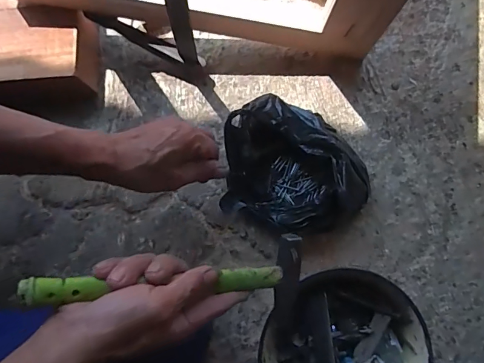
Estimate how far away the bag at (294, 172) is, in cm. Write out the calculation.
Endpoints: (226, 178), (369, 178)
Real size ~ 18.4 cm
Size in the image = 369 - 226 = 143 px
Focal length ~ 400 px
Depth = focal length * real size / size in the image = 400 * 18.4 / 143 = 51.5 cm
